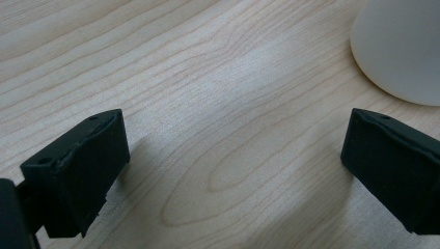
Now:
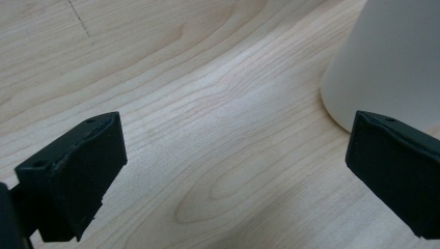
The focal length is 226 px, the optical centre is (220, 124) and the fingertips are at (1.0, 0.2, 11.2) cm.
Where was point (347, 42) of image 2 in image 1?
out of view
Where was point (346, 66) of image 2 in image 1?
out of view
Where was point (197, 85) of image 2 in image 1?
[187, 42]
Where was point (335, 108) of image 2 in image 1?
[370, 67]
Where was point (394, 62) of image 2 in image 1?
out of view
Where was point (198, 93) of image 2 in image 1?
[189, 52]
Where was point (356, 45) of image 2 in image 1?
out of view
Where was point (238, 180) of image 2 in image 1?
[246, 163]
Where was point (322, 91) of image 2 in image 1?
[352, 44]
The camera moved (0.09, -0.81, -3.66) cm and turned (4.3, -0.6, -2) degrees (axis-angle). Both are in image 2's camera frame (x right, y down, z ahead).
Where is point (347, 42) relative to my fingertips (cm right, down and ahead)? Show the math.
In image 1: out of view, so can't triangulate
Depth ≈ 12.9 cm
Right of the camera = (x − centre x) × depth ÷ focal length = (347 − 220) × 12.9 ÷ 226 = 7.2 cm
Down from the camera = (y − centre y) × depth ÷ focal length = (42 − 124) × 12.9 ÷ 226 = -4.7 cm
From the fingertips = (right, down, depth) − fingertips = (7.2, -4.7, 12.9) − (1.0, 0.2, 11.2) = (6.2, -4.9, 1.7) cm
If I closed now, would that point be between the fingertips? no
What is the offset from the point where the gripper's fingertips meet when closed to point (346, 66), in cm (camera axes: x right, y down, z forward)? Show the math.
In image 1: out of view, so can't triangulate
Depth ≈ 12.8 cm
Right of the camera = (x − centre x) × depth ÷ focal length = (346 − 220) × 12.8 ÷ 226 = 7.1 cm
Down from the camera = (y − centre y) × depth ÷ focal length = (66 − 124) × 12.8 ÷ 226 = -3.3 cm
From the fingertips = (right, down, depth) − fingertips = (7.1, -3.3, 12.8) − (1.0, 0.2, 11.2) = (6.1, -3.5, 1.6) cm
If I closed now, would that point be between the fingertips? no
